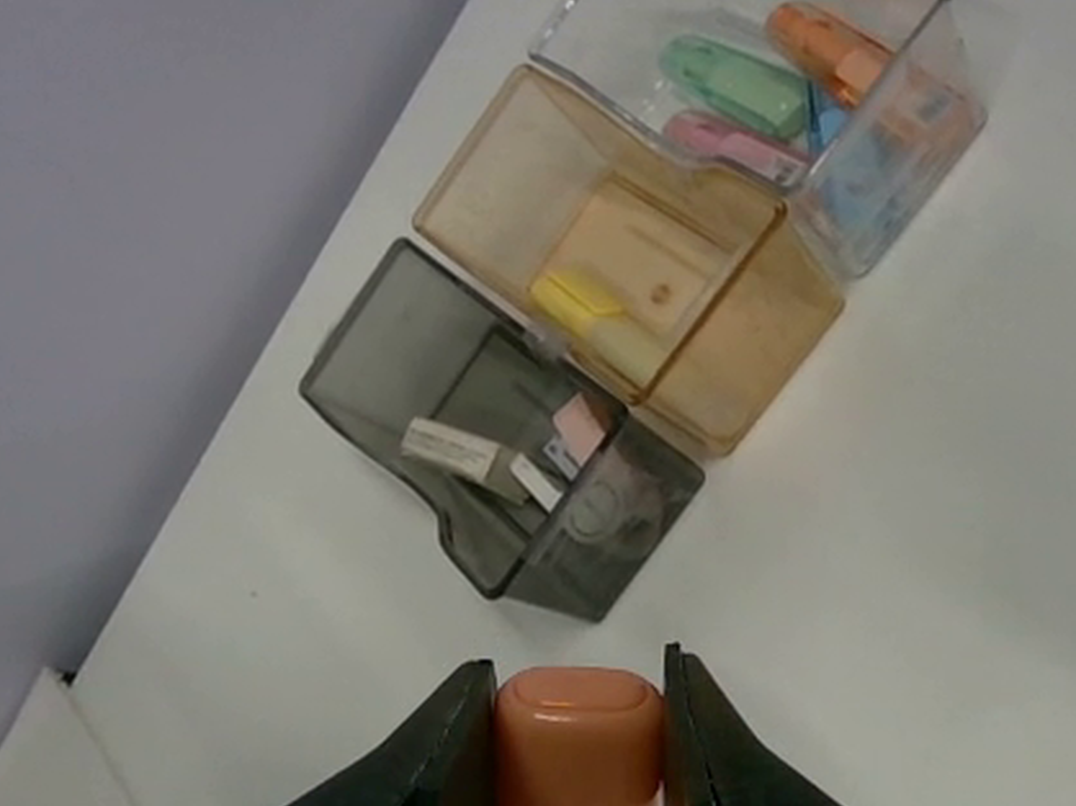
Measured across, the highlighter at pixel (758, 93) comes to 2.6 centimeters.
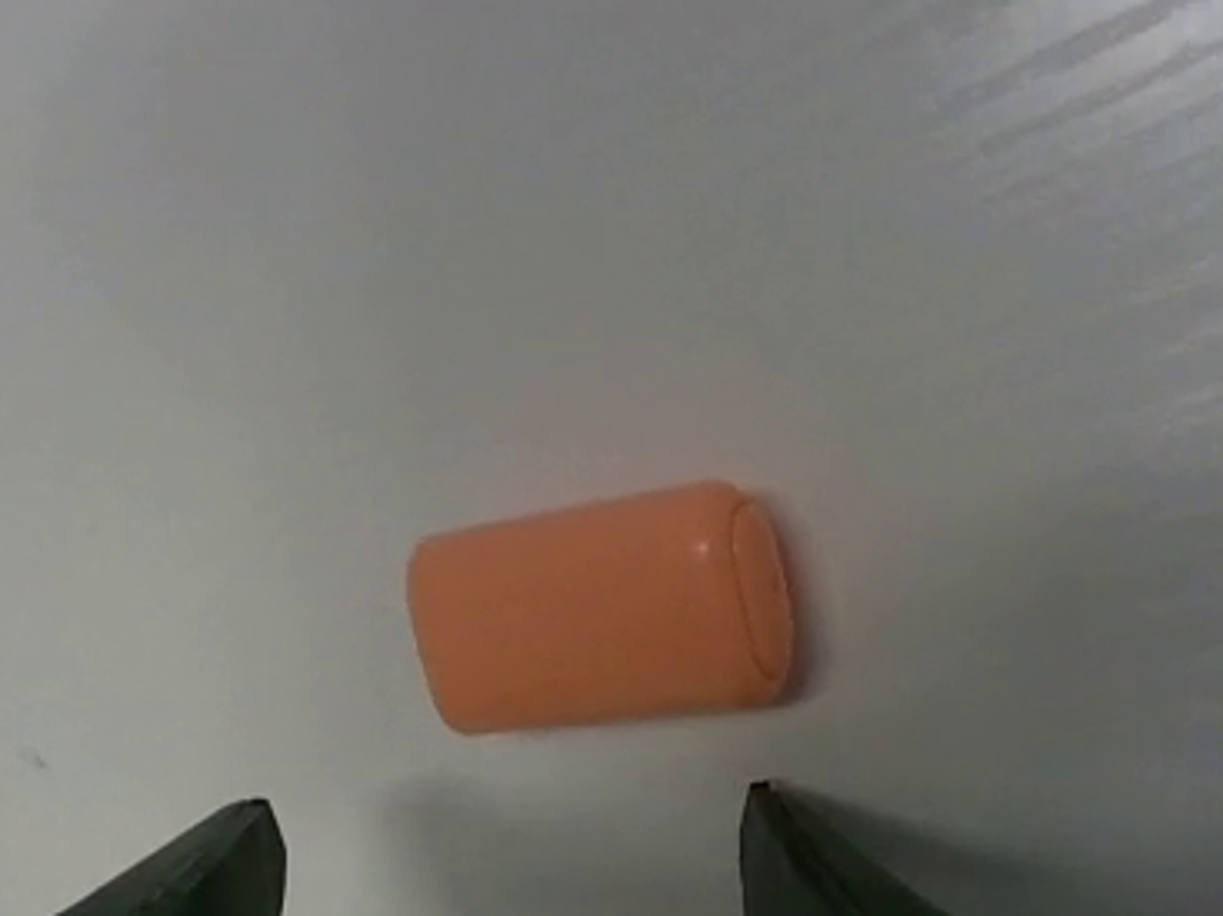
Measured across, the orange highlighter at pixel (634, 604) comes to 2.3 centimeters.
